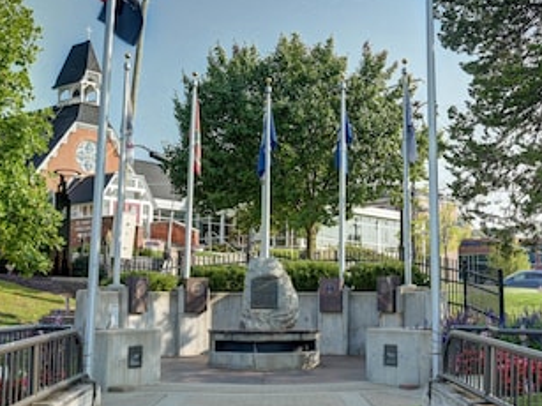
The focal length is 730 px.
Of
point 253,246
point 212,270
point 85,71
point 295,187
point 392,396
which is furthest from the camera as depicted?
point 85,71

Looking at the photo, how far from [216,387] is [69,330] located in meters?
7.30

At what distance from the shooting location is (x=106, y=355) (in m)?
14.6

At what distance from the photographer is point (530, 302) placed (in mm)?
25146

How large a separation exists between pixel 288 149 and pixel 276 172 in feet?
5.14

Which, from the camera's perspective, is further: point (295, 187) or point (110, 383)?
point (295, 187)

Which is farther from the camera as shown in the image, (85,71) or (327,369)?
(85,71)

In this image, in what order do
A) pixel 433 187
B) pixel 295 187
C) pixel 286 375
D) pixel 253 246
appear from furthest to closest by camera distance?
pixel 253 246 → pixel 295 187 → pixel 286 375 → pixel 433 187

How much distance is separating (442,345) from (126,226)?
37619 millimetres

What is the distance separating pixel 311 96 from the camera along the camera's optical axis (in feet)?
109

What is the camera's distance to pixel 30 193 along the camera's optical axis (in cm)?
2384

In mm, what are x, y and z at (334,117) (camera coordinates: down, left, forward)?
(-3922, -2924, 33037)

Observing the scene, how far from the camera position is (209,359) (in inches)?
736

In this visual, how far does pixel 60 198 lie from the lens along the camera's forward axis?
33020mm

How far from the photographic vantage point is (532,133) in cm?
1834

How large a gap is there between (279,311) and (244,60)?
2007cm

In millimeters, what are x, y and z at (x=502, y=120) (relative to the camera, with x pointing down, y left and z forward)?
(-2033, -5739, 17658)

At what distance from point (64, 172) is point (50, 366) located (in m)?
44.5

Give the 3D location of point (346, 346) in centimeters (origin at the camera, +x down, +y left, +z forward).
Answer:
(419, -224, 2139)

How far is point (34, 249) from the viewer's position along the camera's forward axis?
961 inches

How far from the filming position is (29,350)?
6.57 m

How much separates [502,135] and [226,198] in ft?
60.4

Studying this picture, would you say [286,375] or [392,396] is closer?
[392,396]
